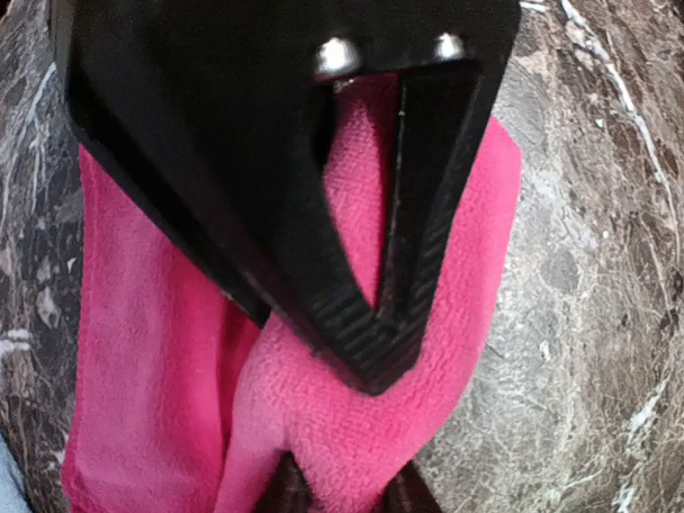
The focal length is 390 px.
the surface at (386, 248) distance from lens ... 0.073 metres
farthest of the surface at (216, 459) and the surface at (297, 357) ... the surface at (216, 459)
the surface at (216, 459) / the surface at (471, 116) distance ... 0.119 metres
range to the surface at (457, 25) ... 0.049 metres
